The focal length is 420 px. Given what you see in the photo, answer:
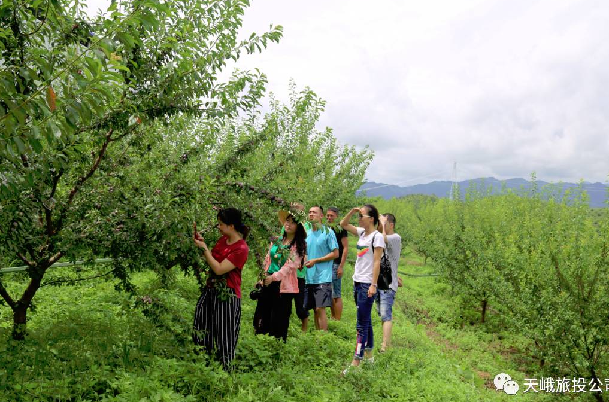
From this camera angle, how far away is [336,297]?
7.85m

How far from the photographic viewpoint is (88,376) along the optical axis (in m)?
3.57

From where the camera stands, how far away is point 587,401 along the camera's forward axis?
22.3ft

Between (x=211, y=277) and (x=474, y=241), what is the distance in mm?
8122

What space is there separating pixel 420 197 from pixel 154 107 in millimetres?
70230

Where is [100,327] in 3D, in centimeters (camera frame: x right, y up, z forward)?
(-230, -143, 487)

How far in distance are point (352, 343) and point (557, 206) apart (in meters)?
5.89

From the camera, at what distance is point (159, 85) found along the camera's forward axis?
3.45 metres

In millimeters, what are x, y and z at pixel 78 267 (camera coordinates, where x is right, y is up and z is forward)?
(-2172, -635, 4130)

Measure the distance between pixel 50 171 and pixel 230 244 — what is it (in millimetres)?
1716

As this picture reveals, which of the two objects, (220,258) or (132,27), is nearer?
(132,27)

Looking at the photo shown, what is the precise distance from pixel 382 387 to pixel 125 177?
363cm

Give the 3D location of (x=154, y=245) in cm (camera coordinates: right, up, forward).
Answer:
(-120, -36, 343)

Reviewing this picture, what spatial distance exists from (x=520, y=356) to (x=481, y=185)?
7.76 metres

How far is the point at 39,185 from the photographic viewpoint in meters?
3.06

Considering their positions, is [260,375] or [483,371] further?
[483,371]

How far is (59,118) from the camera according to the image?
2.29 m

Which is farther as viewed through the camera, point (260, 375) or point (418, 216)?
point (418, 216)

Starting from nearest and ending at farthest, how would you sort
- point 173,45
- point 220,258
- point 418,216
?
point 173,45
point 220,258
point 418,216

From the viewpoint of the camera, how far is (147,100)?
335 cm

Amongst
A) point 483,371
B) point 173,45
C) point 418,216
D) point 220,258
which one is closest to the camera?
point 173,45

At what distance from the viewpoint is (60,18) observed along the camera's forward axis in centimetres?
270

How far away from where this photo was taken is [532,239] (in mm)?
7753
